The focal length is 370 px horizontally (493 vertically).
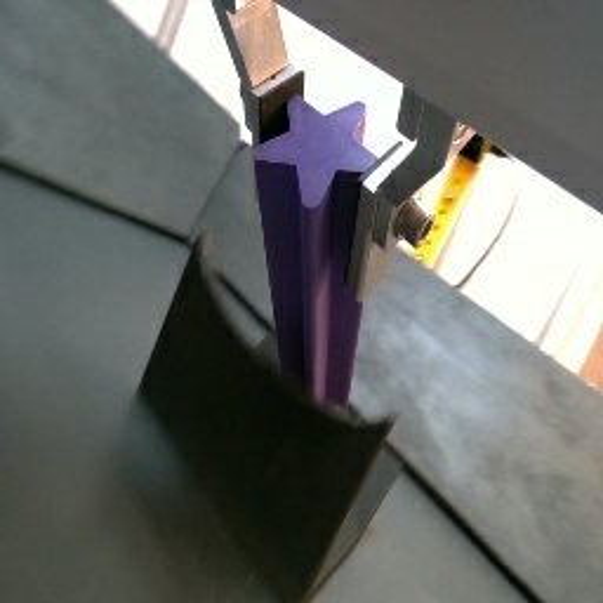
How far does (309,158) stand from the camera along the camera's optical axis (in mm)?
121

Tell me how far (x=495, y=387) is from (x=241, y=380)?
1.064ft

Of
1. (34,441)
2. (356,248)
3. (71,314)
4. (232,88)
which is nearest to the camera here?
(356,248)

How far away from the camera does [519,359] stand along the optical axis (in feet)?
1.34

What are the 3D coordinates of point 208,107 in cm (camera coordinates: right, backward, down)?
(-13.8, -59.0, -23.7)

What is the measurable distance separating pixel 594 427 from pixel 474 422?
0.393ft

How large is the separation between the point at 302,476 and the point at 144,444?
7.8 cm

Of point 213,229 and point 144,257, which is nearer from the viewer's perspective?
point 144,257

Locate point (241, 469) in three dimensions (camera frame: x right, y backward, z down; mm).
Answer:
(-24, -166, 56)

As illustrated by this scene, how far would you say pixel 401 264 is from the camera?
0.49 m

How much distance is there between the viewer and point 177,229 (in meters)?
0.50

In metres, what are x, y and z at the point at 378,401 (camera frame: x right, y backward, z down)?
(0.086, -0.377, 0.075)

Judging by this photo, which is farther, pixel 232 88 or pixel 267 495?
pixel 232 88

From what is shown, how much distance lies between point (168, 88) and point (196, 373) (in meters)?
0.44

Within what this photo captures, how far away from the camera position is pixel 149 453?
171 mm

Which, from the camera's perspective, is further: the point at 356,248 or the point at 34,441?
the point at 34,441

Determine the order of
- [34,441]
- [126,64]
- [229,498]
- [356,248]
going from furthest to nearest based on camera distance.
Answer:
1. [126,64]
2. [229,498]
3. [34,441]
4. [356,248]

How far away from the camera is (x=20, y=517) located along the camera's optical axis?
116 millimetres

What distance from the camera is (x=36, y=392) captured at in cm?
15.8

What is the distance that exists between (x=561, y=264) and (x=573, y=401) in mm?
1776

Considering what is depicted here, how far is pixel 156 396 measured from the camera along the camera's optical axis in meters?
0.20

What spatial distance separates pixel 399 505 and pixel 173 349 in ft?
0.65

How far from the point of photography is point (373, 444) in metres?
0.14
